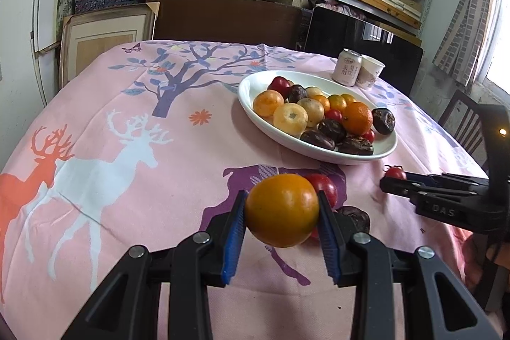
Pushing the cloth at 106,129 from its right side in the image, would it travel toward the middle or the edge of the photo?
the edge
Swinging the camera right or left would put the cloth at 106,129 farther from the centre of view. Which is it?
right
